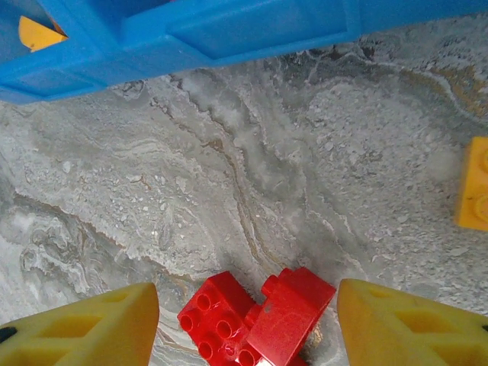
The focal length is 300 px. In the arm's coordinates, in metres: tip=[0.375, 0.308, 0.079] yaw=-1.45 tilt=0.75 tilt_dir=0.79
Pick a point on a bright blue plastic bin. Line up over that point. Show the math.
Bright blue plastic bin: pixel (123, 40)
Where the gripper would land: (290, 277)
Offset right in the picture ≈ -0.063 m
Offset up in the picture ≈ 0.106 m
Picture right, in the arm's axes = (cos(yaw), sin(yaw)) = (cos(-1.45), sin(-1.45)) = (0.121, -0.993)
Picture up, in the arm's axes = (-sin(yaw), cos(yaw)) = (0.993, 0.121)
Move = offset right × picture right + offset up × picture up = -0.063 × (0.121, -0.993) + 0.106 × (0.993, 0.121) = (0.098, 0.075) m
Goal = tip + move = (0.375, 0.308) + (0.098, 0.075) = (0.473, 0.383) m
Length of the move = √(0.098² + 0.075²) = 0.123 m
Lined up before moving (within 0.02 m)? 0.123 ≥ 0.02, so no
